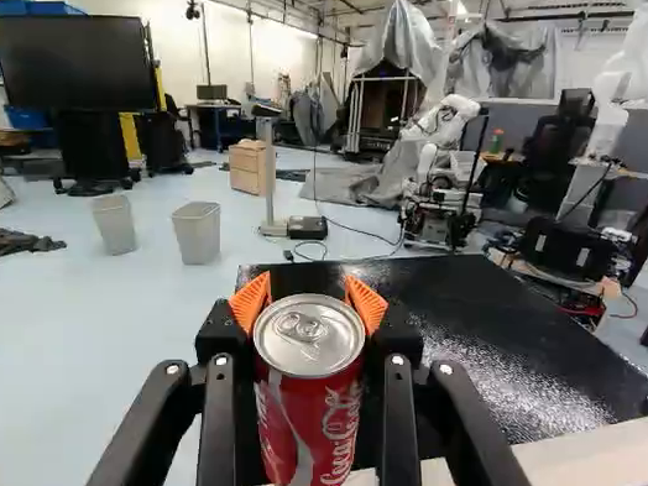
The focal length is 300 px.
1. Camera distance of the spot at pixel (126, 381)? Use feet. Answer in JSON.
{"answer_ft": 3.9}
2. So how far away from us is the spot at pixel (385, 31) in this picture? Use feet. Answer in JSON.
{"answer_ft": 14.5}
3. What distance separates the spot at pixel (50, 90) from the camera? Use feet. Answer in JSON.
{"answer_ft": 9.3}
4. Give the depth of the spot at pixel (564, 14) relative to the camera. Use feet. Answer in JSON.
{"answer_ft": 19.2}
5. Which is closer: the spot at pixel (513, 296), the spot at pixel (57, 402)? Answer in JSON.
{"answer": "spot at pixel (513, 296)"}
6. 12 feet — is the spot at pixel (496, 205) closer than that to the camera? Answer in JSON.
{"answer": true}
